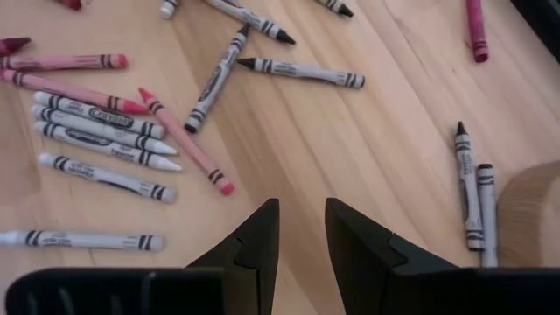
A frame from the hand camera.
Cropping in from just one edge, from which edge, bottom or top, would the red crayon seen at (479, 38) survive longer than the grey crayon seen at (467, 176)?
Bottom

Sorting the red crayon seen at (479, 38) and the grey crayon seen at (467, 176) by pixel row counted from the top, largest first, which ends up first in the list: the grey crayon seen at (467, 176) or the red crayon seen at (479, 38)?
The grey crayon

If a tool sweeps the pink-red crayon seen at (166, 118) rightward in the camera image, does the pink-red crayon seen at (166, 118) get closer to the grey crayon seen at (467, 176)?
Yes

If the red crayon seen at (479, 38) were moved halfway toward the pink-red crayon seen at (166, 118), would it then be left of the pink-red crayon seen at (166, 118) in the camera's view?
No

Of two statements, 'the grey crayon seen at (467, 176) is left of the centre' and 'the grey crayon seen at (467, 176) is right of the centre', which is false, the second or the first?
The first

